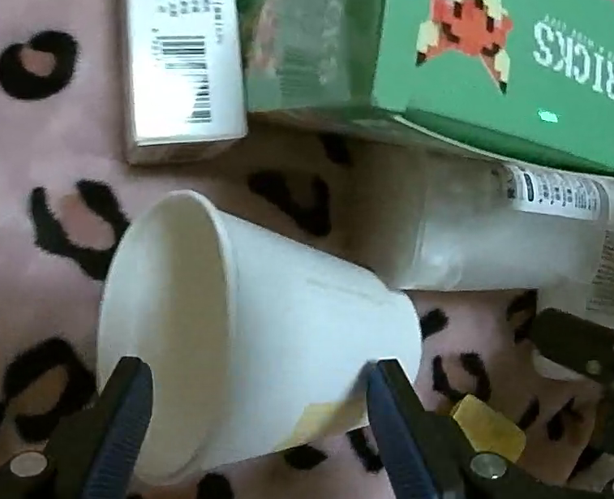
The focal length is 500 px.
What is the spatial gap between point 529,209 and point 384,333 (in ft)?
0.198

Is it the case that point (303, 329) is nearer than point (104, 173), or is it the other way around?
point (303, 329)

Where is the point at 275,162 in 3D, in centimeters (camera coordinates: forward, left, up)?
(16.7, 1.1, 2.9)

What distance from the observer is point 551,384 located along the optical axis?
20.6cm

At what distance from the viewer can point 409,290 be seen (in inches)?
7.17

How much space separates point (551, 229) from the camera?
14.9 centimetres

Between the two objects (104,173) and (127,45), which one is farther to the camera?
(104,173)

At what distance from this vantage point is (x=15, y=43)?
5.25 inches

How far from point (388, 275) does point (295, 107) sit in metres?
0.063

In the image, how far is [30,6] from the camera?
136 mm

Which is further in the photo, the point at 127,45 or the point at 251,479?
the point at 251,479

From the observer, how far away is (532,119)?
0.082 meters

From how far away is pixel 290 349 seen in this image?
10.4 centimetres

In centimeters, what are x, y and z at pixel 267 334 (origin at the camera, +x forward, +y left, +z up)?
(9.9, 0.8, -1.7)

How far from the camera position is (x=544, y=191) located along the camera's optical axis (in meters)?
0.144

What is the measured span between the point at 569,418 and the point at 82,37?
261 millimetres

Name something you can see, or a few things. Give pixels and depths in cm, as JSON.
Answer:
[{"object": "white paper cup", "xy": [251, 333], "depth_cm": 9.7}, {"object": "small yellow block", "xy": [491, 424], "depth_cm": 17.6}, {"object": "slim white-green box", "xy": [178, 16], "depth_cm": 12.4}]

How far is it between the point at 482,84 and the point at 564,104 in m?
0.023
